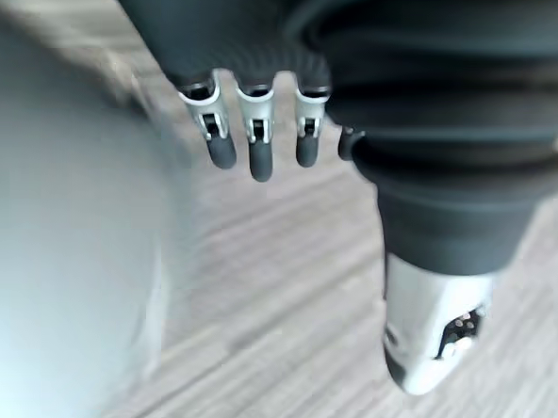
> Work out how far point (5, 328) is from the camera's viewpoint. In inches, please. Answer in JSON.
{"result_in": 5}
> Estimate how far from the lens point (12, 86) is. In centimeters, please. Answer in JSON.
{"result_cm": 16}
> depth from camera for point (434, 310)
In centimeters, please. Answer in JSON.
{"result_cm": 7}
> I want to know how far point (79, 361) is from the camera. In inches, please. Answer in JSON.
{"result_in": 7}
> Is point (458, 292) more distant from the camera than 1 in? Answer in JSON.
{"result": true}
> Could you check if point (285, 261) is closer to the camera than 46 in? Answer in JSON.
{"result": true}
